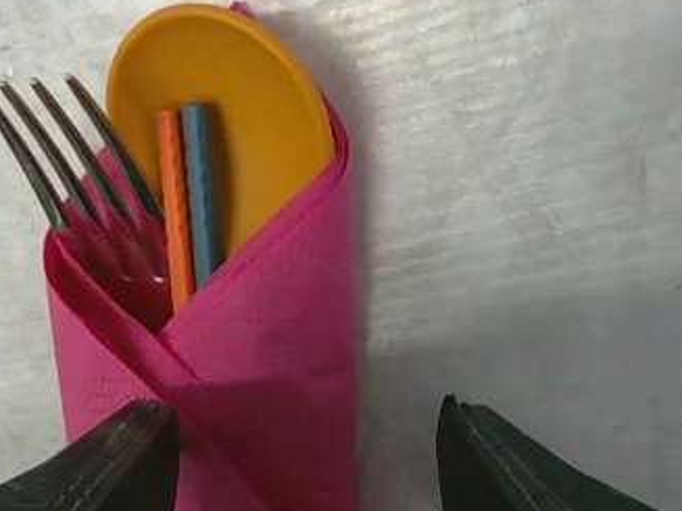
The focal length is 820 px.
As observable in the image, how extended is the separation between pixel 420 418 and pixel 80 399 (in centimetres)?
6.5

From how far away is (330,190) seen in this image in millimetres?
139

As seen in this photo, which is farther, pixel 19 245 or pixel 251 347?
pixel 19 245

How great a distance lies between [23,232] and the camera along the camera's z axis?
6.74 inches

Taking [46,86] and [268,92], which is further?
[46,86]

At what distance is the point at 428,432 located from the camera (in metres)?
0.154

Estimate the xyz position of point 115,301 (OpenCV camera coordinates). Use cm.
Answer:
(-4.3, 0.9, 15.5)

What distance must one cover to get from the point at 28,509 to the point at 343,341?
0.069 m

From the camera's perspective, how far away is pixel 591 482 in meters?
0.100

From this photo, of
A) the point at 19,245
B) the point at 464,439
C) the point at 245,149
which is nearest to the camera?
the point at 464,439

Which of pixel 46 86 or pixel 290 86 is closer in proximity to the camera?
pixel 290 86

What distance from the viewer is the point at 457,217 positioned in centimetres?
14.3

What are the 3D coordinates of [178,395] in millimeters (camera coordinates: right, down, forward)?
(-30, 26, 149)

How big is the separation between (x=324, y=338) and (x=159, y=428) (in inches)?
1.29

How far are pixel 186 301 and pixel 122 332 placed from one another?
14mm

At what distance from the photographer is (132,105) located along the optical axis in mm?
148

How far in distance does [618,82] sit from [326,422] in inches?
2.98

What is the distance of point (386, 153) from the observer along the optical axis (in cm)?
14.5

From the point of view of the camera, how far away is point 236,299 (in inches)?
5.64

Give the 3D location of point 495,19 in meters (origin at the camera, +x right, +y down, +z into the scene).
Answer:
(0.025, -0.038, 0.135)

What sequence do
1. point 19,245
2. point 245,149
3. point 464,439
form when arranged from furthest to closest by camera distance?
point 19,245, point 245,149, point 464,439

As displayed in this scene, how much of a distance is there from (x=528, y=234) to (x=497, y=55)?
0.098 ft

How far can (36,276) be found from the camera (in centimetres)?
17.3
